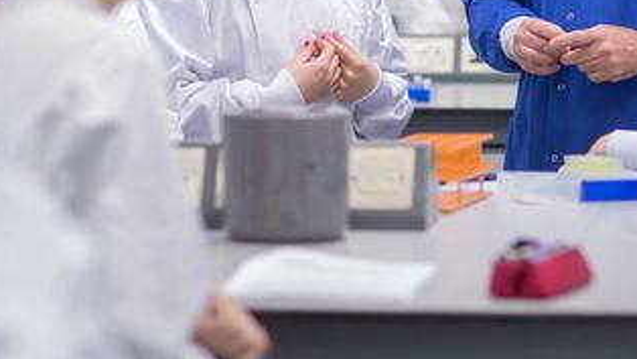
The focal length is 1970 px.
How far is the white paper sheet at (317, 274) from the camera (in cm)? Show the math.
Edges: (232, 273), (433, 277)
Real size ~ 27.1 cm
Size in the image = sqrt((433 - 232)**2 + (277 - 273)**2) = 201 px
Distance = focal length * real size / size in the image = 1970 * 27.1 / 201 = 265.6 cm
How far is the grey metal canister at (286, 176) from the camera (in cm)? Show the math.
Edges: (286, 110), (286, 243)
Real size ~ 19.6 cm
Size in the image = 243 - 110 = 133 px
Distance = focal length * real size / size in the image = 1970 * 19.6 / 133 = 290.3 cm
